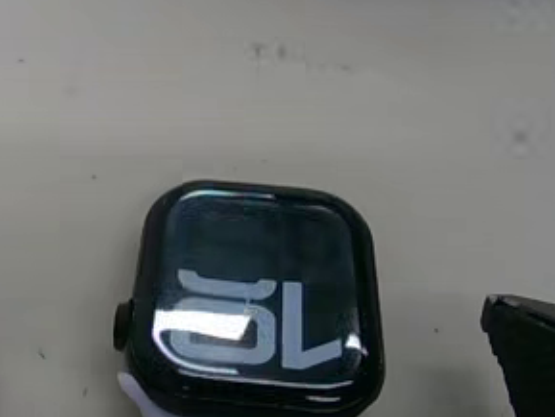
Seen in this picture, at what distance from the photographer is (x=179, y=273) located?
100 millimetres

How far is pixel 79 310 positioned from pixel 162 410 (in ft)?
0.083

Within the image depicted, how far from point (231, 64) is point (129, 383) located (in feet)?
0.217

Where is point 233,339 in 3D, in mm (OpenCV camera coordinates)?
(-6, 17, 96)

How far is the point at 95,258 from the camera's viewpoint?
0.116m

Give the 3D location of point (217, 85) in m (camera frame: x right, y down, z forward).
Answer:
(-0.011, -0.022, 0.136)

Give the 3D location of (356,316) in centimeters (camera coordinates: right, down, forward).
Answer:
(1.0, 1.4, 10.0)

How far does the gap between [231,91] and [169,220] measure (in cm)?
3.8

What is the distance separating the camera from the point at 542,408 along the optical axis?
3.60 inches

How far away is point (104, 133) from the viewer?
12.8 centimetres

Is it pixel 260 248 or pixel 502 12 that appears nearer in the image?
pixel 260 248

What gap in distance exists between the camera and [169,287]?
0.324ft

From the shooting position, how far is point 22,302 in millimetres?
111

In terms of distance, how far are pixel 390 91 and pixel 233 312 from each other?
0.059 m

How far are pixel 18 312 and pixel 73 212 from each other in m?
0.019

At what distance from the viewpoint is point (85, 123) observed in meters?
0.128

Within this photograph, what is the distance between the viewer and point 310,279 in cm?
10.2

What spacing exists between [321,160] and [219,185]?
2.6 centimetres

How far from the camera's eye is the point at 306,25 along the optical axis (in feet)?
0.475
